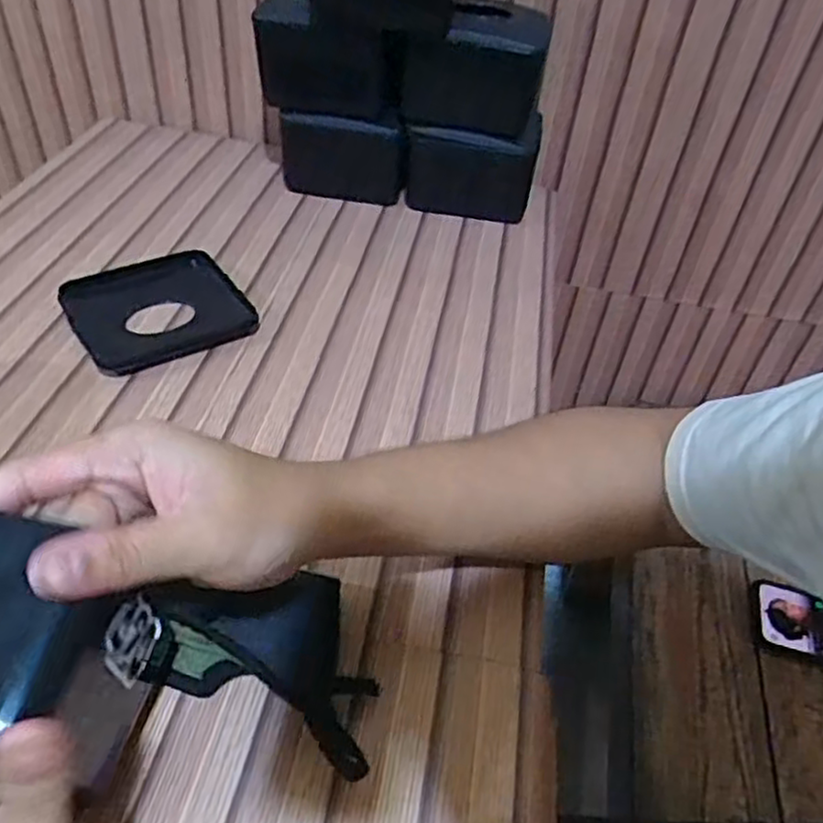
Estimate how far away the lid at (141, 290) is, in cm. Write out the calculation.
Edges: (76, 336), (235, 284)
True size: about 13.5 cm
Apparent size = sqrt((235 - 76)^2 + (336 - 284)^2) = 167 px
Focal length: about 700 px
Depth = focal length * true size / apparent size = 700 * 13.5 / 167 = 56.6 cm
